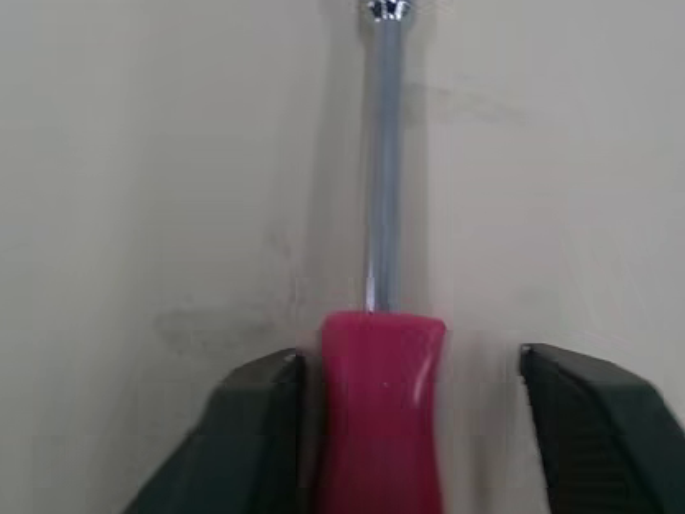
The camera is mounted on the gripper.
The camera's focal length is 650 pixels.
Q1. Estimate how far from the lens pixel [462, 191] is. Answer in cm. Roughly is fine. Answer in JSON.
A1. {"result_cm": 11}

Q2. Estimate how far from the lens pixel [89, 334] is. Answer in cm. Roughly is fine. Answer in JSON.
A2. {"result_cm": 10}

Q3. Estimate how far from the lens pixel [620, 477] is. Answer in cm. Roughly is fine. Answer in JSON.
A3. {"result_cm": 7}

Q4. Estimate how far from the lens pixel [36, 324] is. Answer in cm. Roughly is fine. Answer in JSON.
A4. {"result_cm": 10}

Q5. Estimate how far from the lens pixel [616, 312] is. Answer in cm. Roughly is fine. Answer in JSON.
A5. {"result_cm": 10}

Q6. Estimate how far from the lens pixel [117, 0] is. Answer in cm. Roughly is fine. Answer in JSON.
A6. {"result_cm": 12}

